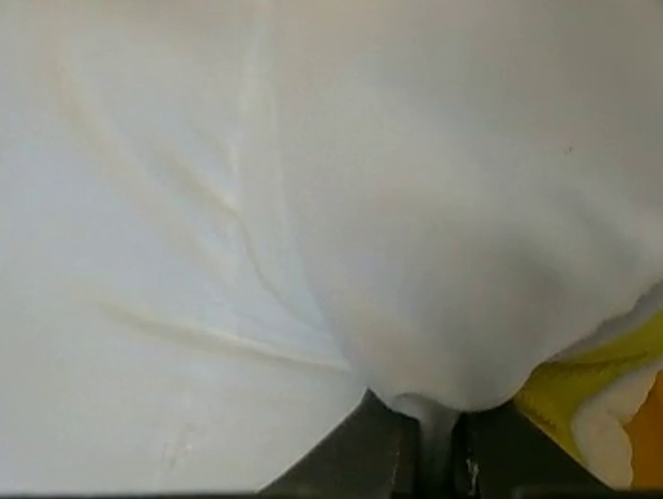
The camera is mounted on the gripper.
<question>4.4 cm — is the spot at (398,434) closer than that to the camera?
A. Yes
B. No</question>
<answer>B</answer>
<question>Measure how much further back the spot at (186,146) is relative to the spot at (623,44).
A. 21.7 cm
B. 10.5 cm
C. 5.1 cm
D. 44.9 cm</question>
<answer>C</answer>
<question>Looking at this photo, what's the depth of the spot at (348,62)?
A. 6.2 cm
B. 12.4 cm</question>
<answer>B</answer>
